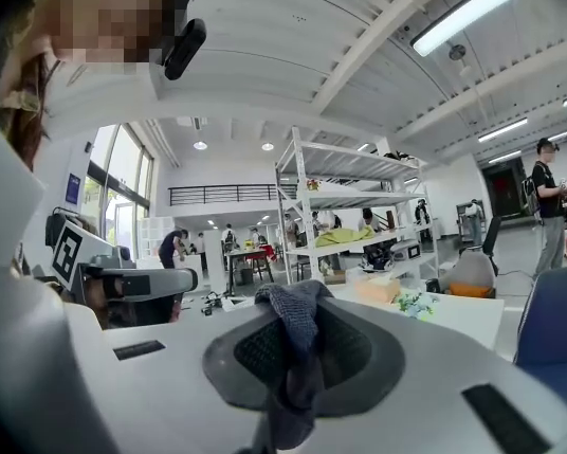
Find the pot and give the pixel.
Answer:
(417, 303)

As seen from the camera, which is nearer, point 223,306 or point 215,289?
point 223,306

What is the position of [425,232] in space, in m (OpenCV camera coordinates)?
(4.857, 0.247, 4.240)

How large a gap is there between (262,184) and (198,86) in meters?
6.108

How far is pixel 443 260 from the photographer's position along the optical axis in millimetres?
2596

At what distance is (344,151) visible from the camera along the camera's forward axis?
1304 millimetres

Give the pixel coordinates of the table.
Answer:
[470, 315]

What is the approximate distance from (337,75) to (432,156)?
3834 mm

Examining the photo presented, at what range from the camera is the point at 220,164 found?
274.96 inches

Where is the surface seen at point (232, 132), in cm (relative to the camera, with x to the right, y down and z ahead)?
(-211.5, -367.3, 569.0)

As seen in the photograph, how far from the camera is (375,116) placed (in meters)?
2.076

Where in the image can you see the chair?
(559,324)

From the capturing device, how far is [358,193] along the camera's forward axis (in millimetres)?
1279

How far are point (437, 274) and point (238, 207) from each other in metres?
7.231

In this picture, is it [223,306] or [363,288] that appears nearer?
[363,288]

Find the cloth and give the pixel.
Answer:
(292, 361)

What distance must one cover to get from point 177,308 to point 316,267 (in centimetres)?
97.9

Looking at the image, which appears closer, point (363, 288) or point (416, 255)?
point (363, 288)

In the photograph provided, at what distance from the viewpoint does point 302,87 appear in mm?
1583

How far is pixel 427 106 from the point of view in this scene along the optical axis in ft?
5.154

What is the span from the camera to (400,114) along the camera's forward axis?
192.3cm
